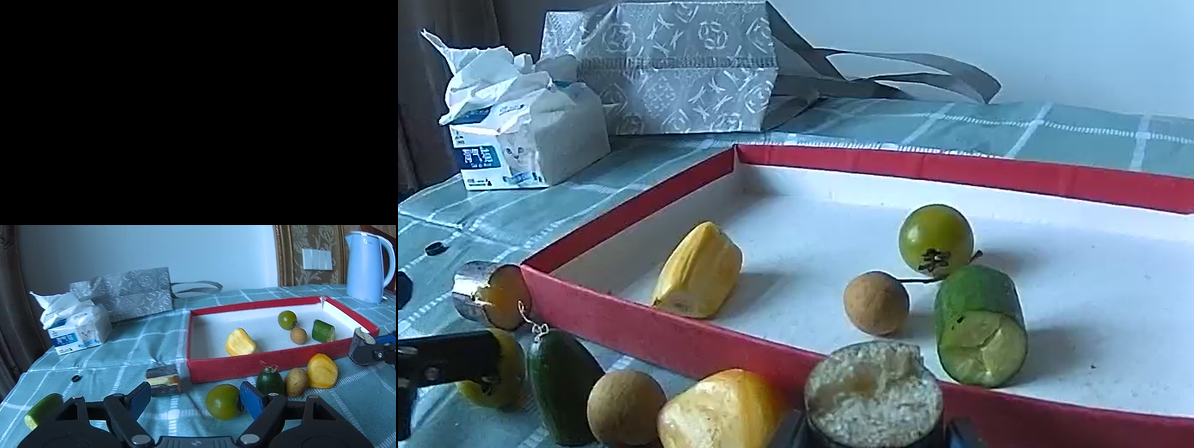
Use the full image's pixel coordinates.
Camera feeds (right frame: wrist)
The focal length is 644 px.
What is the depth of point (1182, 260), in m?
0.29
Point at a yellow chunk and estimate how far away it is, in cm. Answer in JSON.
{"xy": [720, 414], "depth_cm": 19.9}
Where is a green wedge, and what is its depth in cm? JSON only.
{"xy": [560, 375], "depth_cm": 21.6}
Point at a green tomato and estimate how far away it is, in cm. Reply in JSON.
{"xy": [937, 238], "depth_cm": 29.2}
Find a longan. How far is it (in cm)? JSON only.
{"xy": [625, 410], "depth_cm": 20.6}
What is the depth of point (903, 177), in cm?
38.1
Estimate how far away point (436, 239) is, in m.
0.42
